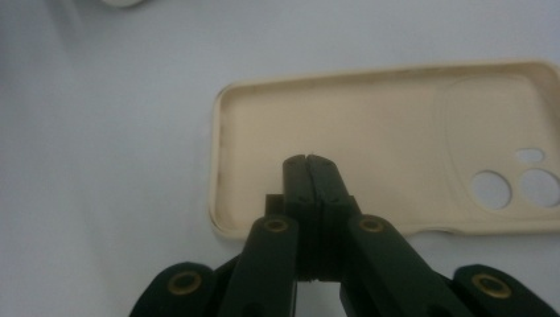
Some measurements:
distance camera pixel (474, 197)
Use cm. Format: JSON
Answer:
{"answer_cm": 12.9}
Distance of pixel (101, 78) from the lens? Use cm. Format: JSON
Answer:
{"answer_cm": 17.4}
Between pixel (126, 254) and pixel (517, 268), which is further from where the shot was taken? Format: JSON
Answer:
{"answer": "pixel (126, 254)"}
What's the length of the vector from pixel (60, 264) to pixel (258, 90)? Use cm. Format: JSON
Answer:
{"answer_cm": 13.3}
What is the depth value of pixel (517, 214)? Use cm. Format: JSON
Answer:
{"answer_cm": 12.4}
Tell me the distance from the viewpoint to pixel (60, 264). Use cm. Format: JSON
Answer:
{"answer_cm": 14.2}
